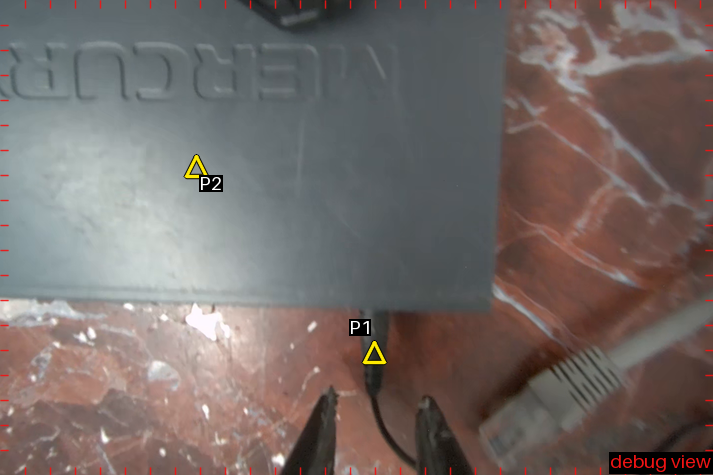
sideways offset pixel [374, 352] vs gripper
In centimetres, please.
0.2 centimetres right

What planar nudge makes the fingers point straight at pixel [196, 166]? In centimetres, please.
4.3 centimetres left / 6.1 centimetres up

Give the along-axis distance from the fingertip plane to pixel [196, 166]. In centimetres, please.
~1.9 centimetres

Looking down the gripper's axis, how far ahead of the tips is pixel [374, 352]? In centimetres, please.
~1.2 centimetres

